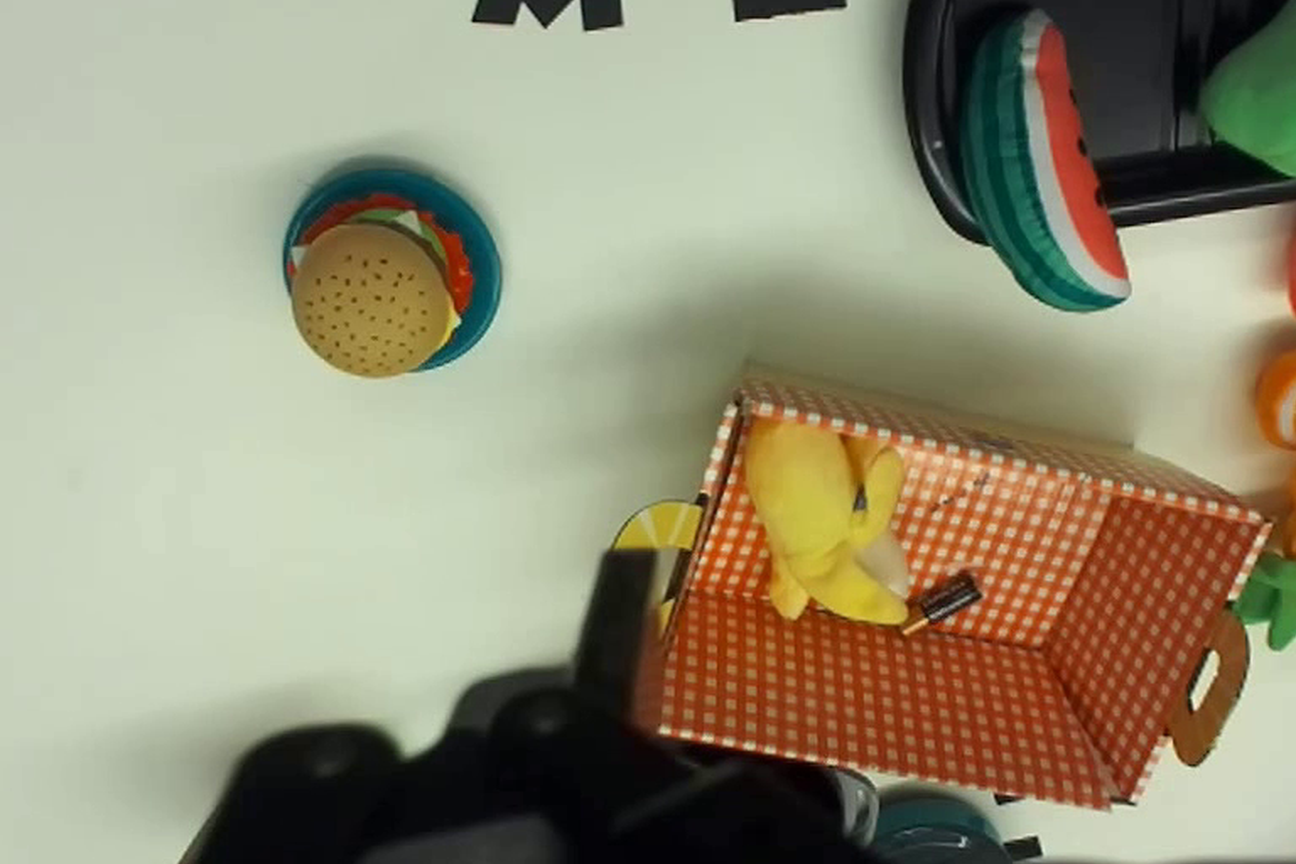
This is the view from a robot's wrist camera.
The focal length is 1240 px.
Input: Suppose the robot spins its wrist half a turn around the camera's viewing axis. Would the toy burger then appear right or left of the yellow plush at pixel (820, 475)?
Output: right
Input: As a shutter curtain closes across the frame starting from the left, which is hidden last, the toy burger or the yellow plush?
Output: the yellow plush
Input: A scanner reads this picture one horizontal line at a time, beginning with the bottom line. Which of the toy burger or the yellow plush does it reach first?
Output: the yellow plush
